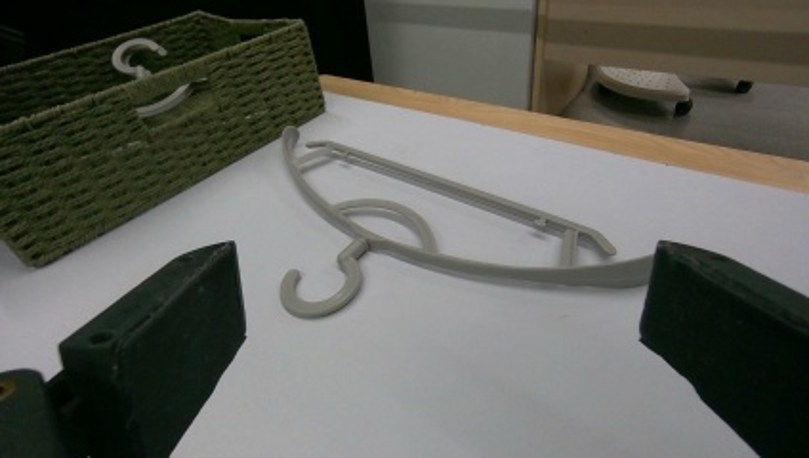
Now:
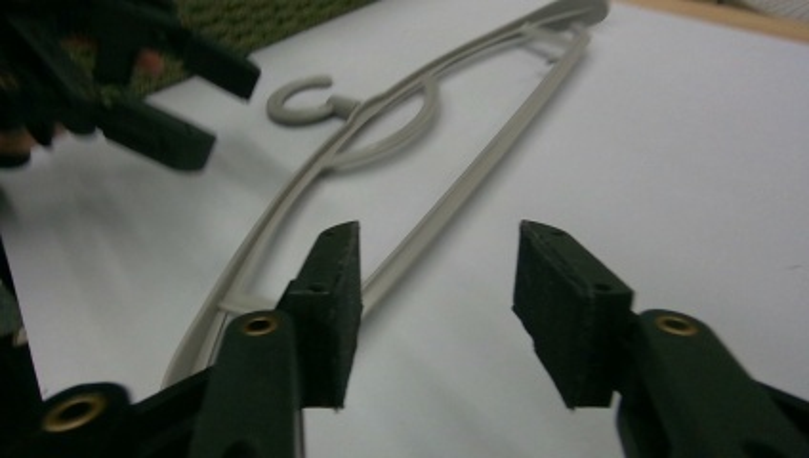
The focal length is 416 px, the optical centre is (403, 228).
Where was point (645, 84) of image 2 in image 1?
[483, 188]
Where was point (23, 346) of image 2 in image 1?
out of view
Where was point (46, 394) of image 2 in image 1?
out of view
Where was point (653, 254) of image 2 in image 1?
[478, 322]
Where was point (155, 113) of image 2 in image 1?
moved
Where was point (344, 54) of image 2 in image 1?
[258, 186]
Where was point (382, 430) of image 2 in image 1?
out of view
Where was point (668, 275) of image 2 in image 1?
[487, 335]
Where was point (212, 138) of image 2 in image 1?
moved
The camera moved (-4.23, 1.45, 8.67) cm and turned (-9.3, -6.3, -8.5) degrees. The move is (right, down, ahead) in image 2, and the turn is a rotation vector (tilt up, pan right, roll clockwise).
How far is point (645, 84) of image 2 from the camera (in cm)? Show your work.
In image 1: (483, 188)
Lens distortion: small
With the camera's turn undone = (483, 188) rotated by (9.3, 6.3, 8.5) degrees = (545, 133)
Shift in x = 545 - 645 = -100 px
Pixels from centre = 545 - 403 = 142 px
Depth = (focal length * move right - pixels from centre * move ahead) / shift = (416 * (-4.23) - 142 * 8.67) / (-100) = (-1759.68 - 1231.14) / (-100) = -2990.82 / (-100) = 29.9 cm
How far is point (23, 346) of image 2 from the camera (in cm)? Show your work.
In image 1: out of view, so can't triangulate
Depth by eye ≈ 19.0 cm
